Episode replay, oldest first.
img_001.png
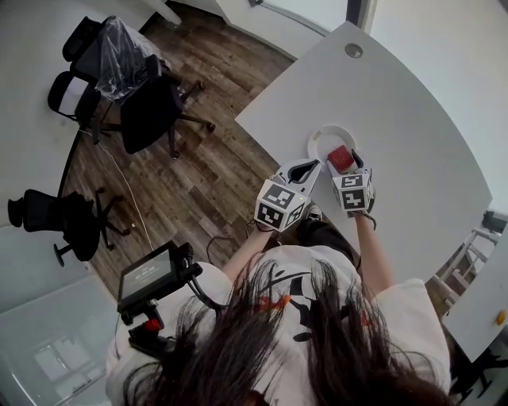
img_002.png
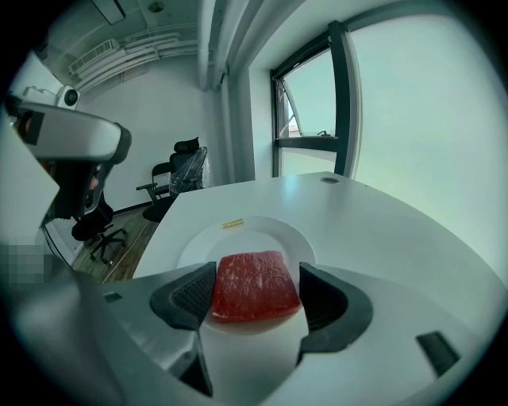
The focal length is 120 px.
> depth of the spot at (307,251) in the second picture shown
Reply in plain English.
The spot at (307,251) in the second picture shown lies at roughly 13.4cm from the camera.
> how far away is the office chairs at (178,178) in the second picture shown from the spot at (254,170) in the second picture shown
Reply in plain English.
The vector from the spot at (254,170) in the second picture shown to the office chairs at (178,178) in the second picture shown has a length of 90.3cm.
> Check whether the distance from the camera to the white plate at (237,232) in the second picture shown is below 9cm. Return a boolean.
false
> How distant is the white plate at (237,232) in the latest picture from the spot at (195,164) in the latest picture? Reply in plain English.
In the real scene, the spot at (195,164) in the latest picture and the white plate at (237,232) in the latest picture are separated by 130.4cm, point to point.
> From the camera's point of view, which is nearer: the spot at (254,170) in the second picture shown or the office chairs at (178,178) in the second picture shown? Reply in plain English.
Between the spot at (254,170) in the second picture shown and the office chairs at (178,178) in the second picture shown, the one that comes first in depth is the office chairs at (178,178) in the second picture shown.
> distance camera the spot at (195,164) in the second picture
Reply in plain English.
Seen from the camera, the spot at (195,164) in the second picture lies at a depth of 122.4cm.
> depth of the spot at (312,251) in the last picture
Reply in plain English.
From where the picture was taken, the spot at (312,251) in the last picture is about 13.2cm away.
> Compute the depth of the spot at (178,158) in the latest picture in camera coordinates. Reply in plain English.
The spot at (178,158) in the latest picture lies at roughly 128.5cm from the camera.
